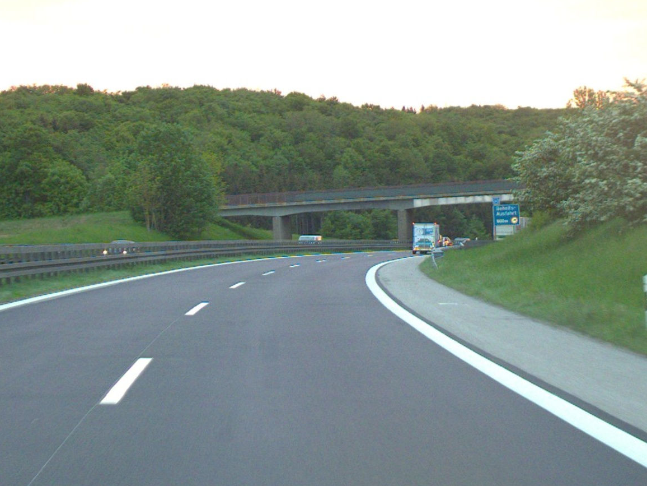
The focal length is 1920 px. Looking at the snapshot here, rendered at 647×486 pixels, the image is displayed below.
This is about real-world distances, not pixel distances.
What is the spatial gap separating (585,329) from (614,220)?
118ft

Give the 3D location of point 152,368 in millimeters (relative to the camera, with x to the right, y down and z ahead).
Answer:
(-1857, 1345, 20780)

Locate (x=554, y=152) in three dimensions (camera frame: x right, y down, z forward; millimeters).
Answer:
(8017, -3132, 66910)

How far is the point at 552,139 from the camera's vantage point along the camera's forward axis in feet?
226

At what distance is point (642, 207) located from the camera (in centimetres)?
5769

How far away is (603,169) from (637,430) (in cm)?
4376

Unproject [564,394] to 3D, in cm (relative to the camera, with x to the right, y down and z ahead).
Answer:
(222, 139, 1777)

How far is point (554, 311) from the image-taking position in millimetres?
33664

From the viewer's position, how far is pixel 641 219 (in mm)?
59569

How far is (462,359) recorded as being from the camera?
2262cm

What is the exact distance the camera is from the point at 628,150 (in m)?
57.3

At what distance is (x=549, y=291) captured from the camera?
39715mm

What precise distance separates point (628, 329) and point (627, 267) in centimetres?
1759

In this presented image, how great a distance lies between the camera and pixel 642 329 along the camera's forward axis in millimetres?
26075

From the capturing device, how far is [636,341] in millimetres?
25256
